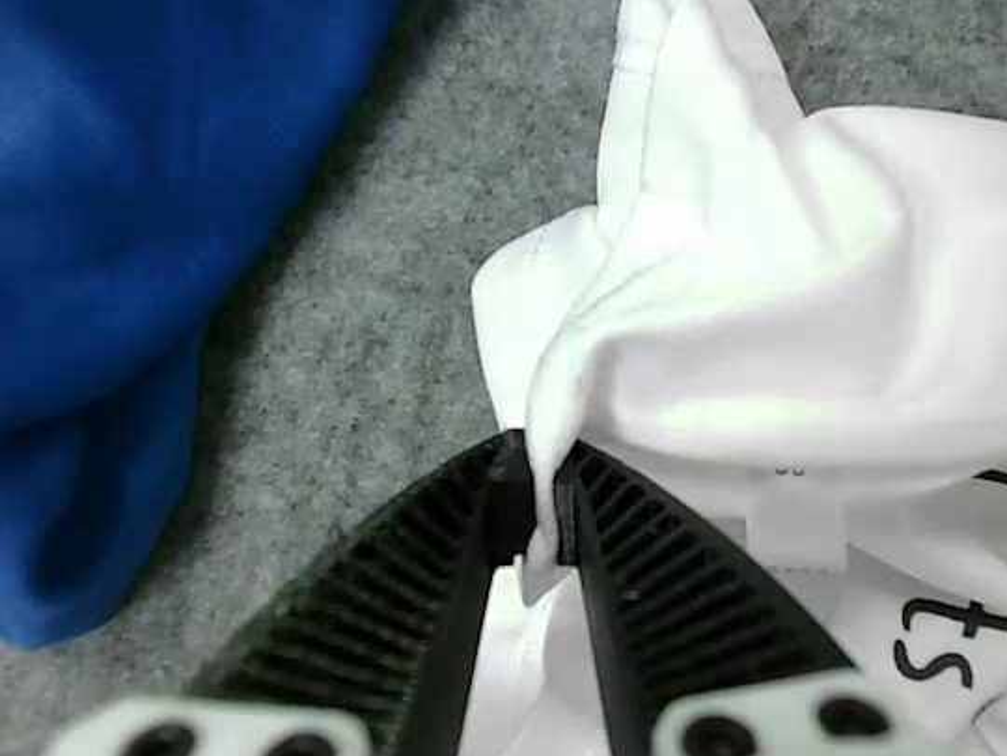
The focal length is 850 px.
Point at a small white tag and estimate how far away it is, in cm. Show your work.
Pixel: (797, 518)
Edges: (749, 517), (843, 525)
Apparent size = √((843 - 749)² + (525 - 517)²) = 94 px
Actual size ≈ 1.6 cm
Distance = focal length · actual size / apparent size = 850 · 1.6 / 94 = 14.5 cm
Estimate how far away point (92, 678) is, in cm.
16.2
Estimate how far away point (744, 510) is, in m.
0.144
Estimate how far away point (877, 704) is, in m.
0.076
